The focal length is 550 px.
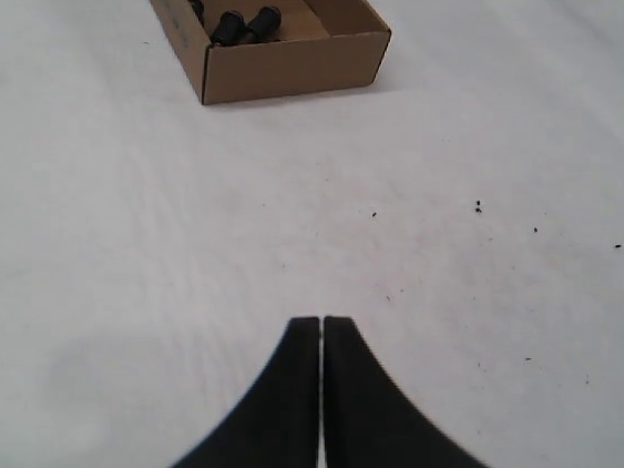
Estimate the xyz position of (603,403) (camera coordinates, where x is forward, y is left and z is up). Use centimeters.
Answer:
(31.2, -16.3, -9.4)

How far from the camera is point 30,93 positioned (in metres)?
0.35

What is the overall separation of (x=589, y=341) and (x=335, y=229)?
0.550 feet

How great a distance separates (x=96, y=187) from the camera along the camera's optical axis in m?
0.32

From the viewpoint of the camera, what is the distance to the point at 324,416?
10.9 cm

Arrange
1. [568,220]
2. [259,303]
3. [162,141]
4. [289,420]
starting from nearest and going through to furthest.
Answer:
[289,420] → [259,303] → [162,141] → [568,220]

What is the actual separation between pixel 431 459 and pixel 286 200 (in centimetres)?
28.7

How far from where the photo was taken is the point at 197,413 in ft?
0.87

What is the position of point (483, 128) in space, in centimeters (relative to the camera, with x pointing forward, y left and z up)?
(44.5, -14.1, 8.7)

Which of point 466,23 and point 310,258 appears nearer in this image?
point 310,258

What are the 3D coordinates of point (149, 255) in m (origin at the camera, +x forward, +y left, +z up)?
(0.302, 0.089, -0.012)

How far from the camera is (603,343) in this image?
33.8 cm

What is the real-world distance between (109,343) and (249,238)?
0.10 m

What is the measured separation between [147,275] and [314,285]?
91mm

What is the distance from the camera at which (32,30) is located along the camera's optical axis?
0.39 metres

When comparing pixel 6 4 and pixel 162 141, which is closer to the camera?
pixel 162 141

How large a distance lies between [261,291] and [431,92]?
25.2cm

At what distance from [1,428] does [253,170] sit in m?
0.20

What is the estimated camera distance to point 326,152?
1.263 feet

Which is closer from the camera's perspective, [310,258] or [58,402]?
[58,402]

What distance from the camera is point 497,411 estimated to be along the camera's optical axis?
0.968 feet

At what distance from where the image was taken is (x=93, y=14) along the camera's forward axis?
0.42 meters

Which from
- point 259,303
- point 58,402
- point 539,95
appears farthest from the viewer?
point 539,95
